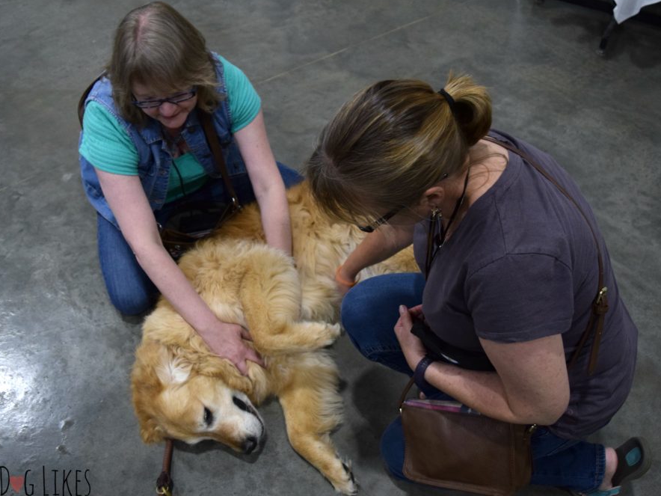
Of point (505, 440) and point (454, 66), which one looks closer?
point (505, 440)

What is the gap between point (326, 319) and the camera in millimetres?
2696

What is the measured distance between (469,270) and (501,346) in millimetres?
187

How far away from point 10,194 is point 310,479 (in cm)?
257

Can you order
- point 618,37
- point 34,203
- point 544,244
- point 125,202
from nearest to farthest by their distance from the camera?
point 544,244 < point 125,202 < point 34,203 < point 618,37

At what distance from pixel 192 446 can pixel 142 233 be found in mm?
972

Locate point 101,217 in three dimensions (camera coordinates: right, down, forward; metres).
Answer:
(-1.18, -0.16, 2.75)

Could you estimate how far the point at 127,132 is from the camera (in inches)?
82.1

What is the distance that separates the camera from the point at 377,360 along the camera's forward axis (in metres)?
2.16

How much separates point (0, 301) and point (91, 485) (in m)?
1.22

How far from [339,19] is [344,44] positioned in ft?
1.30

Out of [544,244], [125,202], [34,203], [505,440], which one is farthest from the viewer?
[34,203]

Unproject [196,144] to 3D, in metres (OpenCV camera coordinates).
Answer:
(-0.58, -0.45, 2.31)

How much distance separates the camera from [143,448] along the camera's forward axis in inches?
93.4

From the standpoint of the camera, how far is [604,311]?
4.24 ft

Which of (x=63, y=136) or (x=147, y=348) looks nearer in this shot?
(x=147, y=348)

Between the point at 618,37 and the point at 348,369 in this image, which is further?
the point at 618,37

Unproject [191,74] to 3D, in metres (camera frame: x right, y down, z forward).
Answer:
(-0.50, -0.62, 1.90)

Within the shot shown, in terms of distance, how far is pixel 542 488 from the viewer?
2102 millimetres

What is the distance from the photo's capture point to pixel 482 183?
3.96 ft

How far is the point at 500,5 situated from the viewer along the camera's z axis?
172 inches

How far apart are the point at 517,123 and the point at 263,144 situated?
1859 mm

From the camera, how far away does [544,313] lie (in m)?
1.12
